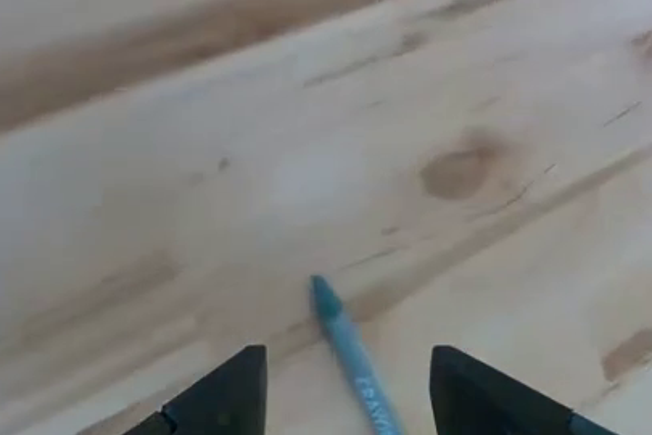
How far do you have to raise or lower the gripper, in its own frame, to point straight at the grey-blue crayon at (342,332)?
down by 0.022 meters

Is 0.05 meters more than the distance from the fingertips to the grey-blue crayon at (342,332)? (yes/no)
no

